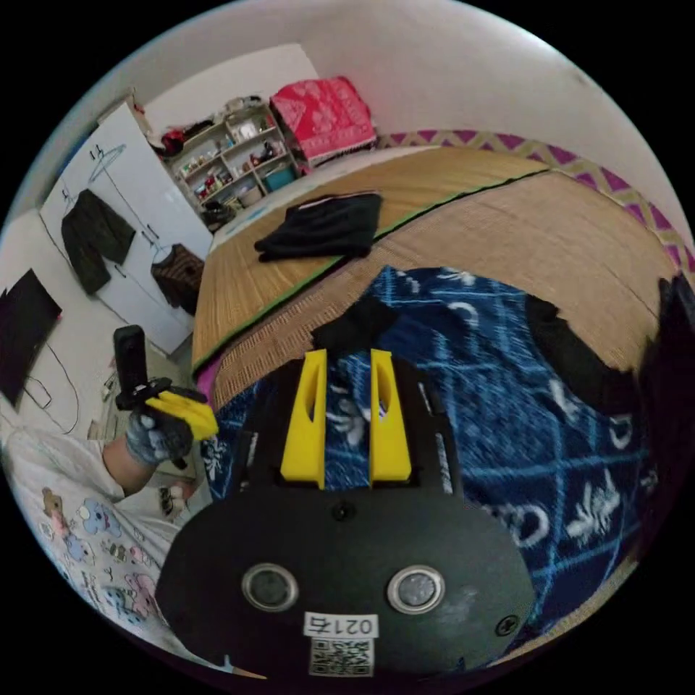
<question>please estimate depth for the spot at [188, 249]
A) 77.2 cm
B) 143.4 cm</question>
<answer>B</answer>
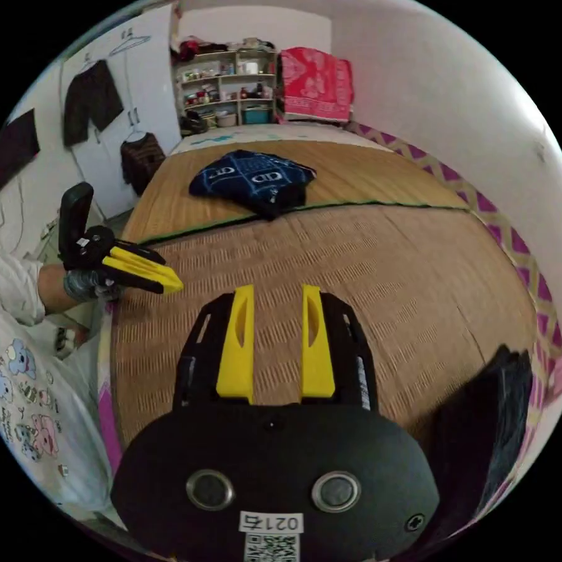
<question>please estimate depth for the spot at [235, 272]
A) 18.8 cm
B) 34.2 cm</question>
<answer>B</answer>
